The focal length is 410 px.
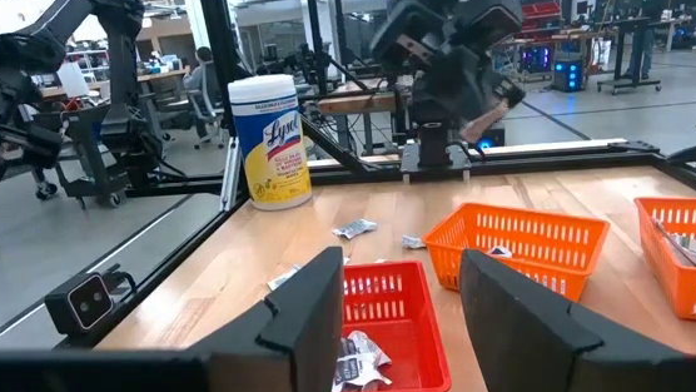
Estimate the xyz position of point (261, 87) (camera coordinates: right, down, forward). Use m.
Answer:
(-0.137, -0.173, 0.654)

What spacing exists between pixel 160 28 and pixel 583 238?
15.155ft

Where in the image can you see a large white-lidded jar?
(268, 132)

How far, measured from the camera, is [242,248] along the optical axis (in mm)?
596

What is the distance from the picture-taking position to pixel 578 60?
163.28 inches

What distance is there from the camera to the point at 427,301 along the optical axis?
31.9 centimetres

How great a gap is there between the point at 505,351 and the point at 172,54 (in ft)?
15.72

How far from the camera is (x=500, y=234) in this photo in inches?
18.64

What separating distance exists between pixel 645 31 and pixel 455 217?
4.95 m

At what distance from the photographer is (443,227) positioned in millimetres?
452

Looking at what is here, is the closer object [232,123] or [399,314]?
[399,314]

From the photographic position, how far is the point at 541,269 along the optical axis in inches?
13.81

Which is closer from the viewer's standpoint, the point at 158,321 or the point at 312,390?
the point at 312,390

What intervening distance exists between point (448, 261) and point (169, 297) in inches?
13.09

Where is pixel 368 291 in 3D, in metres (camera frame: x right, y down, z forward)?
(0.020, 0.089, 0.375)

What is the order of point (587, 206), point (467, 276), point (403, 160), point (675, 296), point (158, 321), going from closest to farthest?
point (467, 276) < point (675, 296) < point (158, 321) < point (587, 206) < point (403, 160)

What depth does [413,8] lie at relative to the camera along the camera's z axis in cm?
38.4

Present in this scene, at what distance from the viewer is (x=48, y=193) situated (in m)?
3.35
